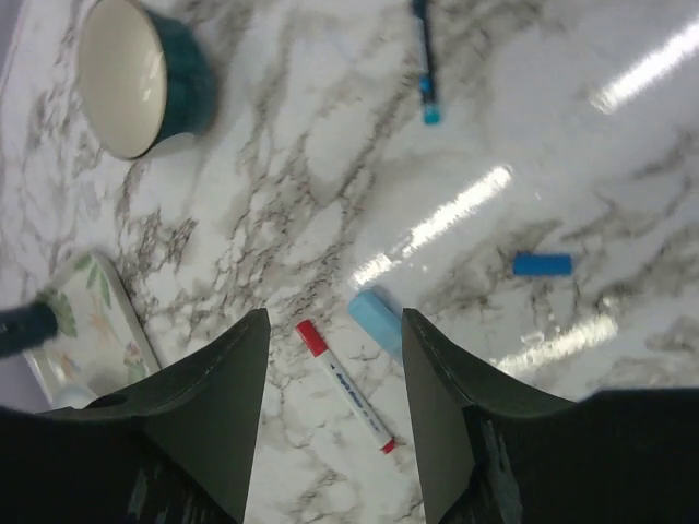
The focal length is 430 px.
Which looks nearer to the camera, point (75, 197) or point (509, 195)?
point (509, 195)

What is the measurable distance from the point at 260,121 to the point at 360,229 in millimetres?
120

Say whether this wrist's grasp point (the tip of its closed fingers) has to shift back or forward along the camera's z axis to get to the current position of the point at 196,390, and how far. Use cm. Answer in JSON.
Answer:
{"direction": "back", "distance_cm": 6.8}

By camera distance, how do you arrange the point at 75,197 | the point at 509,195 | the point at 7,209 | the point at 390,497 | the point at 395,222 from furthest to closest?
1. the point at 7,209
2. the point at 75,197
3. the point at 390,497
4. the point at 395,222
5. the point at 509,195

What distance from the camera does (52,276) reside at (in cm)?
58.7

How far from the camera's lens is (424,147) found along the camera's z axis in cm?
26.9

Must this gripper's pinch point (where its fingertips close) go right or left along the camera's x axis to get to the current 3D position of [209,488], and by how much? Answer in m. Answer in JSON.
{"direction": "left", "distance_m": 0.023}

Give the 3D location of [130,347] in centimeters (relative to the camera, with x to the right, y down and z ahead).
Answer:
(-26.8, 10.1, 51.4)

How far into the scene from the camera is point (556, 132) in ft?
0.746

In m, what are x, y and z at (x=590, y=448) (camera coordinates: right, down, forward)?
(0.021, 0.016, 0.037)

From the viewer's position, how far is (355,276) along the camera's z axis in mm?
319

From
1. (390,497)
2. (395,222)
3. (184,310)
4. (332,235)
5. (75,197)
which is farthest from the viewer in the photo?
(75,197)

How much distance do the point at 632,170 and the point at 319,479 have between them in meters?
0.350

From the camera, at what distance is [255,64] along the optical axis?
0.325 meters

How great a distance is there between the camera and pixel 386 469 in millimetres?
347

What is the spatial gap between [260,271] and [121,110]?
0.178 metres

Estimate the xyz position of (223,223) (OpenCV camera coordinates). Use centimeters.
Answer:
(-11.6, -3.7, 38.4)

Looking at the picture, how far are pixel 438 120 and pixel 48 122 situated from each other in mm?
499

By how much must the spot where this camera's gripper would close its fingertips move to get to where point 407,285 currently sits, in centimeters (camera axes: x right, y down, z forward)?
(4.4, -0.5, 14.8)

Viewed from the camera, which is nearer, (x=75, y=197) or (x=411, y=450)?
(x=411, y=450)

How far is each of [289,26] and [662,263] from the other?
0.276 metres

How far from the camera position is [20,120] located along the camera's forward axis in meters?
0.553

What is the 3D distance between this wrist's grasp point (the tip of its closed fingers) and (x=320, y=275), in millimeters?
189

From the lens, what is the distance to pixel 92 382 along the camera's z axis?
1.938ft

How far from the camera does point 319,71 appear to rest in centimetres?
29.7

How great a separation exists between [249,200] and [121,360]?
1.043ft
